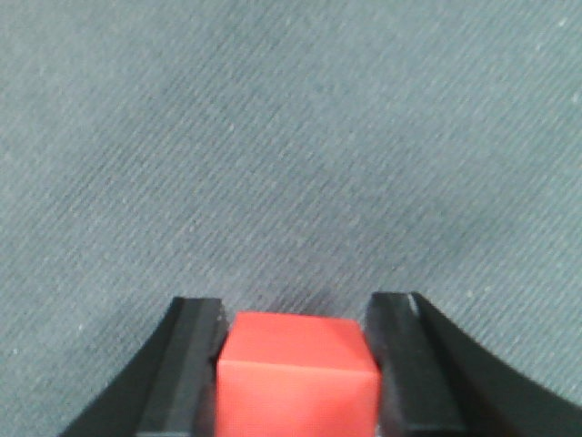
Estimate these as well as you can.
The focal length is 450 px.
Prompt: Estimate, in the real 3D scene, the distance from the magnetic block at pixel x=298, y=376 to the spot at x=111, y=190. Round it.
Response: ~9 centimeters

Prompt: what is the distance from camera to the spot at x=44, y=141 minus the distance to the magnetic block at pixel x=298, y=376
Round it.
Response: ~5 centimeters

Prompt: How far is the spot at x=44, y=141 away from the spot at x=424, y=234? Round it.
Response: ~12 centimeters

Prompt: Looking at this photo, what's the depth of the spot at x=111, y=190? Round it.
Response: ~14 centimeters

